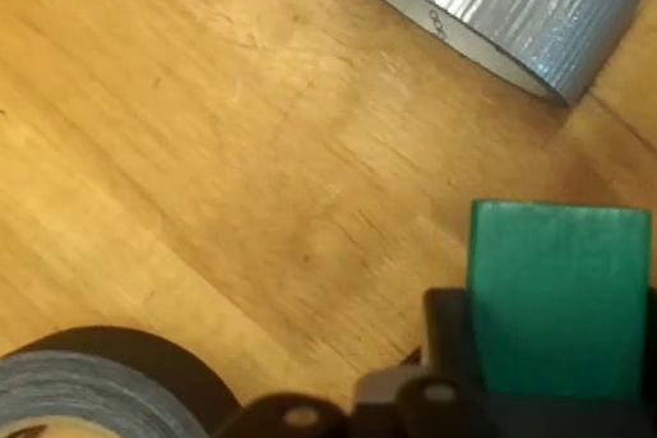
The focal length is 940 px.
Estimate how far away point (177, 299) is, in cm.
37.3
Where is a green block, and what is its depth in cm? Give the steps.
Position in the image: (555, 256)
Edges: (551, 395), (562, 206)
Apparent size = √((562 − 551)² + (395 − 206)²) = 189 px
Physical size ≈ 3.3 cm
Depth = focal length × physical size / apparent size = 940 × 3.3 / 189 = 16.4 cm
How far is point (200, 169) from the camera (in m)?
0.368
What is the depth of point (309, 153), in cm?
36.5
